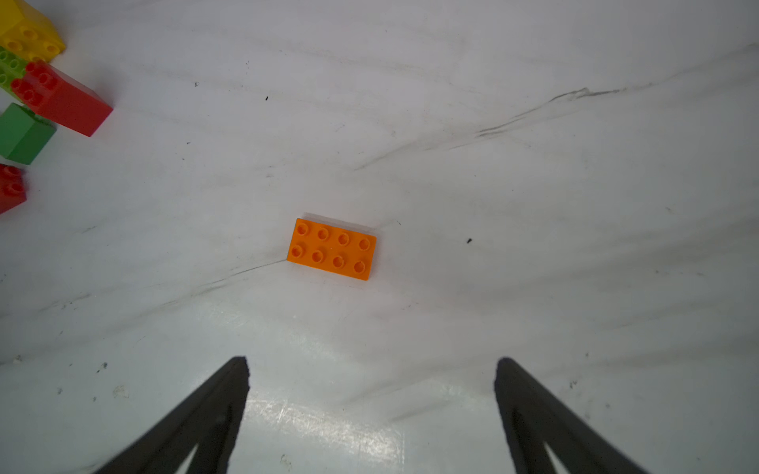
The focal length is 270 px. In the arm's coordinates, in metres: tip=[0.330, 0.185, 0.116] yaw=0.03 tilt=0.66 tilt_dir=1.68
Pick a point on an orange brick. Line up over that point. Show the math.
Orange brick: pixel (325, 247)
Spot straight below the gripper: (380, 329)
Offset right in the image ≈ -0.042 m
Offset up in the image ≈ 0.056 m
Image right, in the arm's axes = (cos(yaw), sin(yaw)) = (cos(0.03), sin(0.03)) = (1.000, 0.030)
Image up, in the arm's axes = (-sin(yaw), cos(yaw)) = (-0.030, 1.000)
Move = offset right × image right + offset up × image up = -0.042 × (1.000, 0.030) + 0.056 × (-0.030, 1.000) = (-0.044, 0.055) m
New position = tip + move = (0.330, 0.185) + (-0.044, 0.055) = (0.286, 0.240) m
Length of the move = √((-0.044)² + 0.055²) = 0.070 m
Lined up already (within 0.02 m)? 0.070 ≥ 0.02, so no
